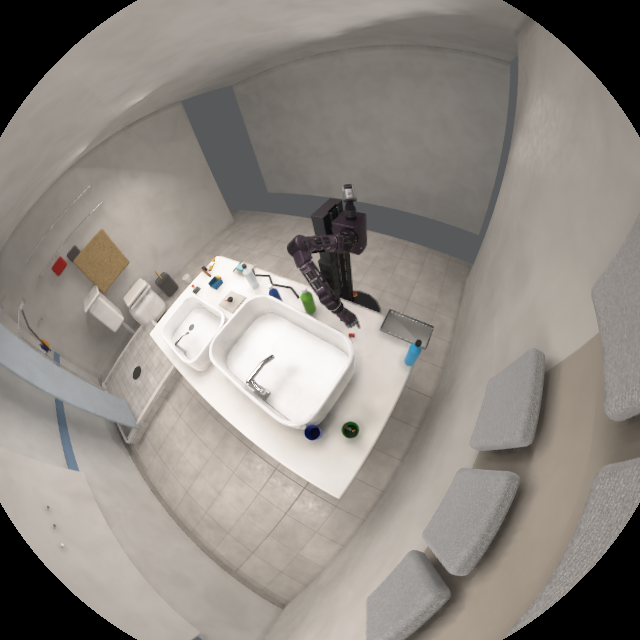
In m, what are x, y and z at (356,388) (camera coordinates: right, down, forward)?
(0.180, 0.338, 1.050)

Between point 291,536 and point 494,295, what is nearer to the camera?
point 494,295

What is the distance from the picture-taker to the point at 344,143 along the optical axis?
106.12 inches

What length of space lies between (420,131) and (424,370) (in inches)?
117.08

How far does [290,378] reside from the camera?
1119mm

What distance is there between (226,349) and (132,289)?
8.460ft

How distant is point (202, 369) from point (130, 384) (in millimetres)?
2095

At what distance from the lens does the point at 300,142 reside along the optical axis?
300.4 centimetres

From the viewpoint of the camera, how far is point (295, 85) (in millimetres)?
2031

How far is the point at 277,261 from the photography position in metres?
2.96

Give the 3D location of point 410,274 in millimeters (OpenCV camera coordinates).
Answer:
(1078, -542, 2461)

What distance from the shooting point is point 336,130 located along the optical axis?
2546 millimetres

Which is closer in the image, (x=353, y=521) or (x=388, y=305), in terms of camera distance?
(x=353, y=521)

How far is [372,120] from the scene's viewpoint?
2160 millimetres

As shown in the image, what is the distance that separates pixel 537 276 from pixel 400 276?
1.99 metres

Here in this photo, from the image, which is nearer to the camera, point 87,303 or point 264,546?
point 264,546

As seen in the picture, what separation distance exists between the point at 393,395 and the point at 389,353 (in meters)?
0.23

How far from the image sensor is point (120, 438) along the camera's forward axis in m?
1.74

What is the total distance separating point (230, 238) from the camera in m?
3.59

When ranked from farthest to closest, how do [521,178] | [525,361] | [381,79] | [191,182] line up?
1. [191,182]
2. [381,79]
3. [521,178]
4. [525,361]

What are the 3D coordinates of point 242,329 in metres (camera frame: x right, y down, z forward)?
(-0.472, 0.058, 1.298)

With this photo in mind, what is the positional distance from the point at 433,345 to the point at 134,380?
3.61 m

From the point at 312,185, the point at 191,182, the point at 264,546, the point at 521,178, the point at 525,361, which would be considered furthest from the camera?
the point at 312,185
